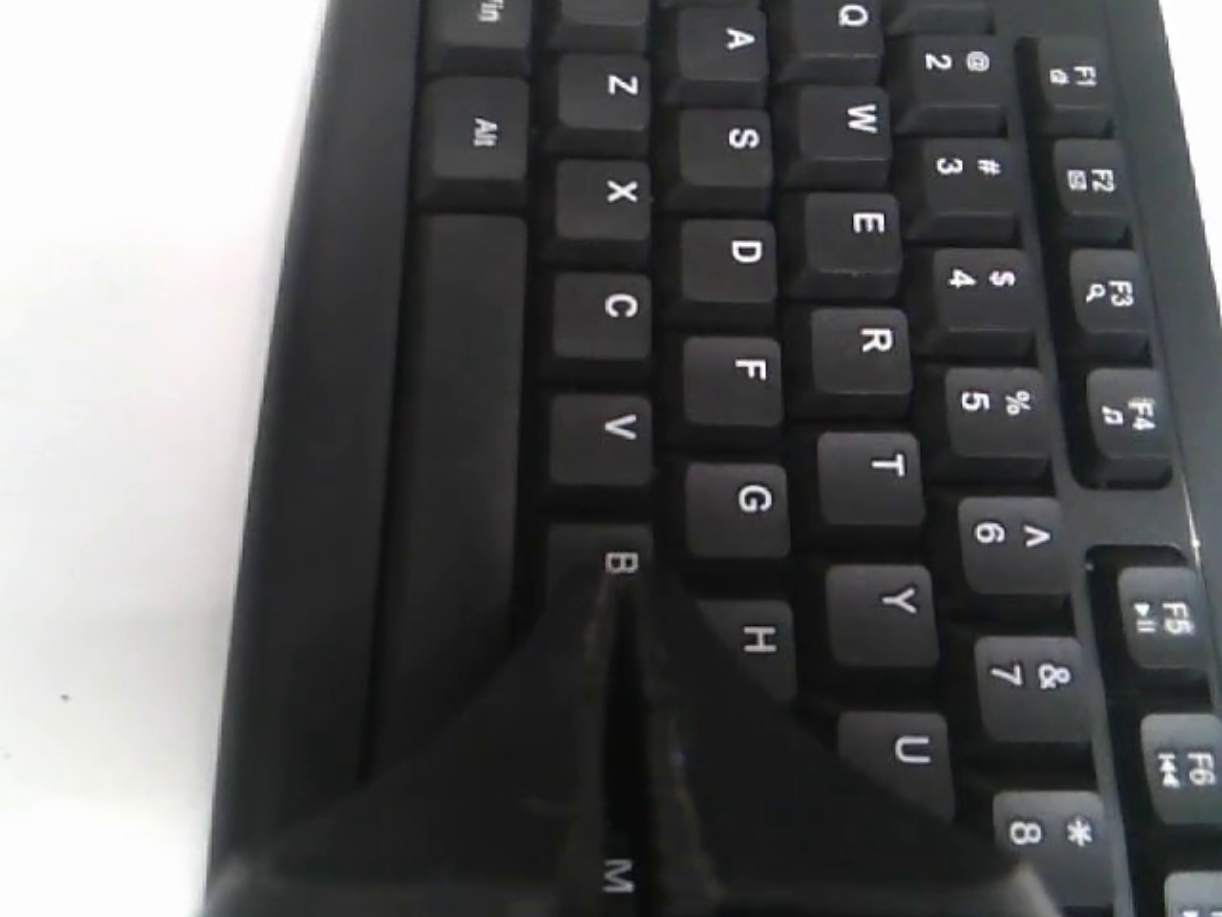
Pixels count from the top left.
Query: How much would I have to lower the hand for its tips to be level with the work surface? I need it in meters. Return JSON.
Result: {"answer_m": 0.022}
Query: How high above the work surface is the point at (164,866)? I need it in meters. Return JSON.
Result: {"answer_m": 0.000}
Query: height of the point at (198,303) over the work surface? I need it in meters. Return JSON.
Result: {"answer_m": 0.000}
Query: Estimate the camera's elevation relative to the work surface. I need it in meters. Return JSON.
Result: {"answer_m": 0.147}
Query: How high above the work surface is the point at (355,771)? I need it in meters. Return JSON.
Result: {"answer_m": 0.015}
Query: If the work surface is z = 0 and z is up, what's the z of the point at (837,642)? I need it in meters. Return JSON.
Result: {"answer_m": 0.018}
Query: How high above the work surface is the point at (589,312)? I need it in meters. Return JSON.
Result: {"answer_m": 0.018}
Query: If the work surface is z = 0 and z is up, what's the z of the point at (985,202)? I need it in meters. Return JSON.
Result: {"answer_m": 0.017}
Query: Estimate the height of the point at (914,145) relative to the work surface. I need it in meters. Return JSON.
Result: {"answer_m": 0.017}
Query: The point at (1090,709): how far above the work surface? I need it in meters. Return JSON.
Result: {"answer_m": 0.018}
